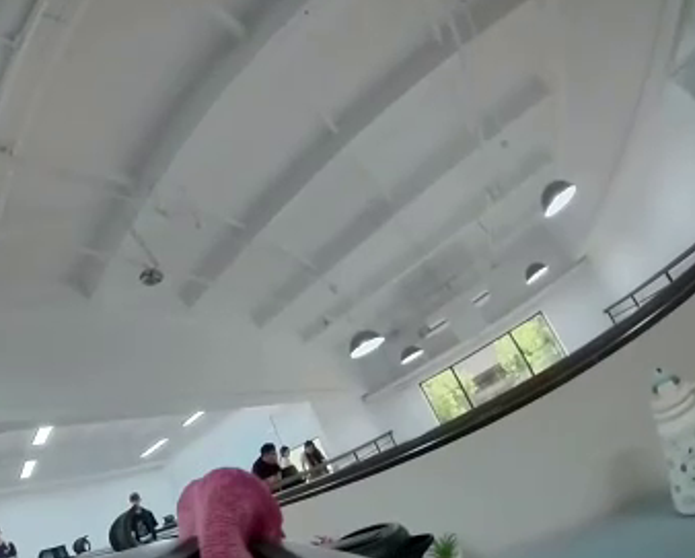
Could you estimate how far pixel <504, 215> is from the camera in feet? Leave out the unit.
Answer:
19.1
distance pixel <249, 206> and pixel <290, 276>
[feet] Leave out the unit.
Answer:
5.1
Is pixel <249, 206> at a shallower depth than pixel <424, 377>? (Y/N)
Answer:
Y
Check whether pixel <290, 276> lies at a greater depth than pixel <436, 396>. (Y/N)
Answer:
N
